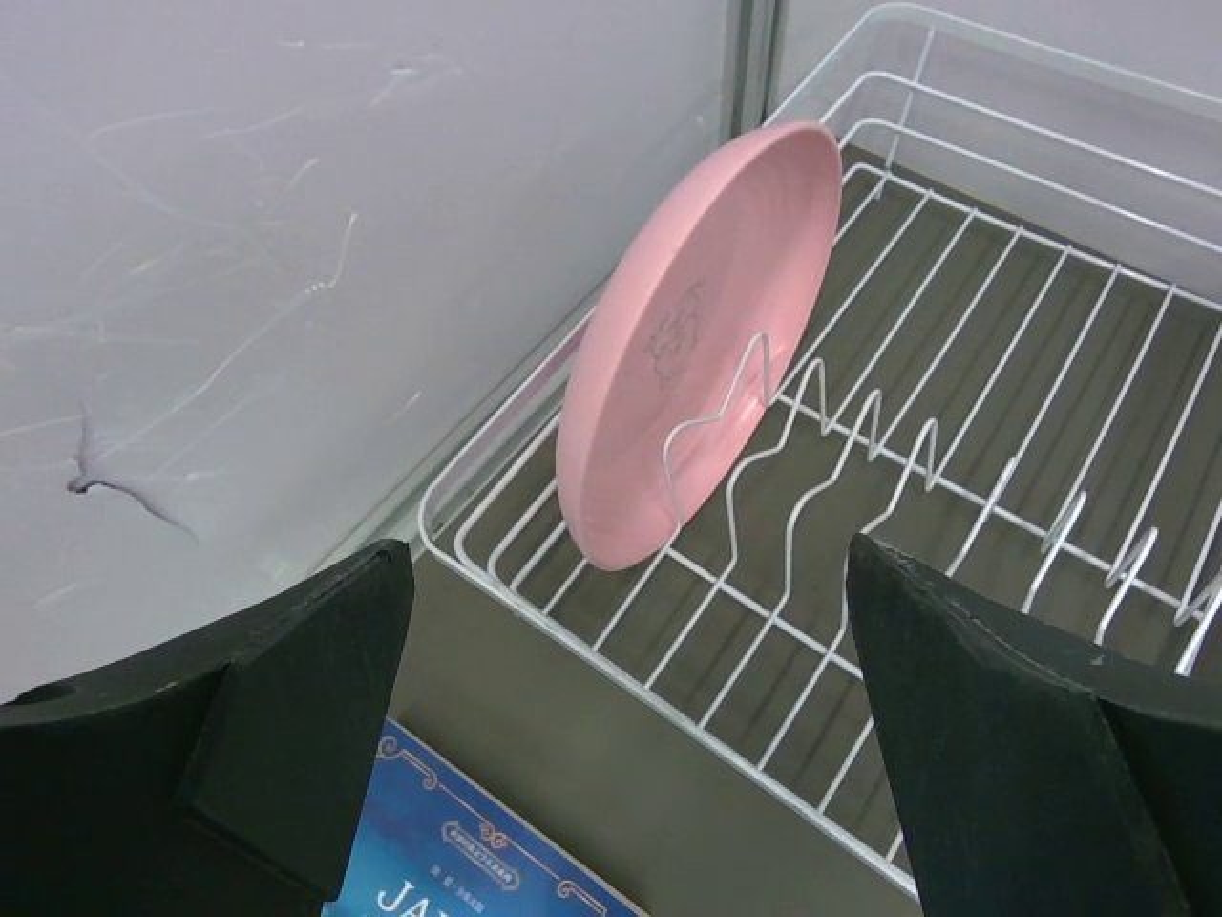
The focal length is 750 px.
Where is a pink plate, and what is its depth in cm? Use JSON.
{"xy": [728, 262], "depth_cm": 30.6}
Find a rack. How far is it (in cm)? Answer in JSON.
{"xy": [999, 396], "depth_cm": 41.8}
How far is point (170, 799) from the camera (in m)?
0.07
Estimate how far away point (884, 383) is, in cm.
42.9
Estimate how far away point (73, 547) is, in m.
0.32
